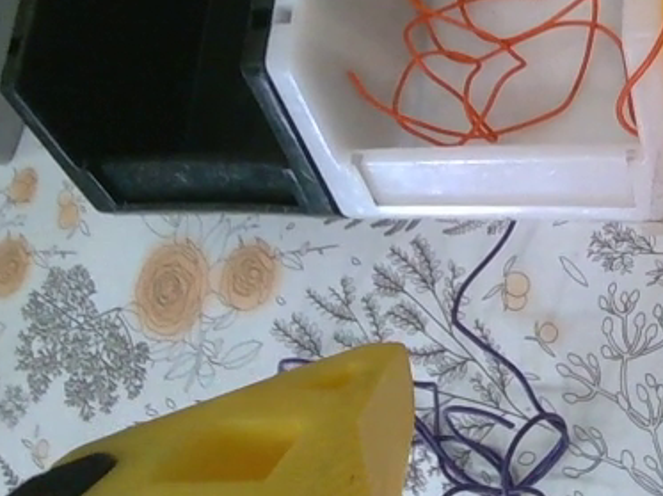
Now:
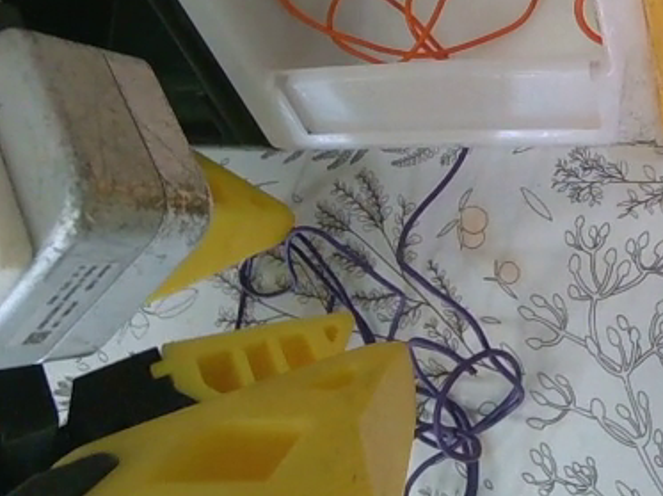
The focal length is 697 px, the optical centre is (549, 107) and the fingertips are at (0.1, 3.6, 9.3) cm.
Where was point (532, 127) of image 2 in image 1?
[572, 204]
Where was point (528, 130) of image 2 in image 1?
[569, 207]
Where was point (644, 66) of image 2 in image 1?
out of view
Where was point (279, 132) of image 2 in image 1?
[350, 203]
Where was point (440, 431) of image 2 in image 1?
[483, 479]
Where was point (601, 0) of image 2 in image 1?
[638, 102]
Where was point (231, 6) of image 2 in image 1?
[321, 95]
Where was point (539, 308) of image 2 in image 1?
[575, 366]
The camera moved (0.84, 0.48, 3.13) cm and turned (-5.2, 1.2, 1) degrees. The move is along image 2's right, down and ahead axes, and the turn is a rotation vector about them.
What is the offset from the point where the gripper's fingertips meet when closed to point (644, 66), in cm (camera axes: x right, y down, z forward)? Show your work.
Match in image 1: out of view, so can't triangulate
Estimated depth ≈ 16.2 cm
Right of the camera = (x - centre x) × depth / focal length = (644 - 549) × 16.2 / 697 = 2.2 cm
Down from the camera = (y - centre y) × depth / focal length = (66 - 107) × 16.2 / 697 = -1.0 cm
From the fingertips = (right, down, depth) - fingertips = (2.2, -1.0, 16.2) - (0.1, 3.6, 9.3) = (2.1, -4.6, 6.9) cm
Between the fingers? no
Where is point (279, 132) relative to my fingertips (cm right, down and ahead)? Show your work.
Match in image 1: (350, 203)
Lens distortion: small
With the camera's turn undone = (350, 203) rotated by (5.2, -1.2, -1) degrees = (337, 143)
Shift in x = 337 - 279 = 58 px
Pixels from centre = 337 - 549 = -212 px
Depth = (focal length × move right - pixels from centre × move ahead) / shift = (697 × 0.84 - (-212) × 3.13) / 58 = (585.48 - (-663.56)) / 58 = 1249.04 / 58 = 21.5 cm
Right of the camera = (x - centre x) × depth / focal length = (279 - 549) × 21.5 / 697 = -8.3 cm
Down from the camera = (y - centre y) × depth / focal length = (132 - 107) × 21.5 / 697 = 0.8 cm
From the fingertips = (right, down, depth) - fingertips = (-8.3, 0.8, 21.5) - (0.1, 3.6, 9.3) = (-8.4, -2.8, 12.2) cm
Between the fingers? no
